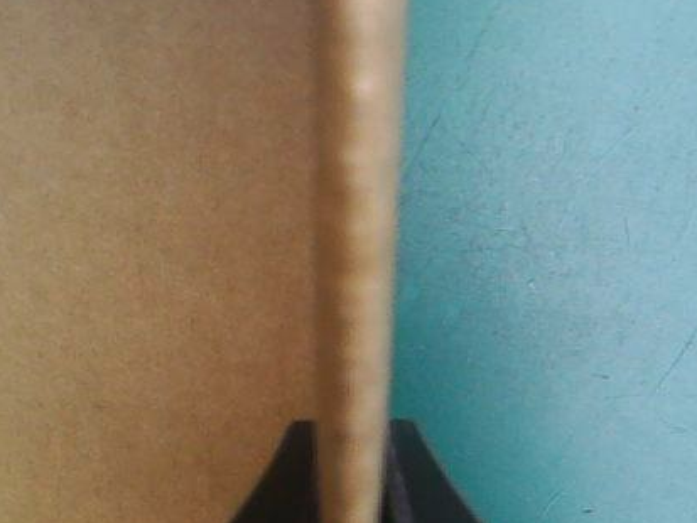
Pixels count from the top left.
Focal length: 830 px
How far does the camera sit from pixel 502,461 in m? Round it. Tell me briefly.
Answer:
About 0.36 meters.
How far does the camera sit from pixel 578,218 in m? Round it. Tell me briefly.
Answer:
About 0.37 meters.
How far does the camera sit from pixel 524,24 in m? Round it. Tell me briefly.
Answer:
About 0.39 meters.
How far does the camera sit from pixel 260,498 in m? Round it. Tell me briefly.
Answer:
About 0.09 meters.
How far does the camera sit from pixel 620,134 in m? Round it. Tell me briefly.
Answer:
About 0.38 meters.
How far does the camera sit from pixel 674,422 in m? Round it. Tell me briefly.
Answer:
About 0.35 meters.
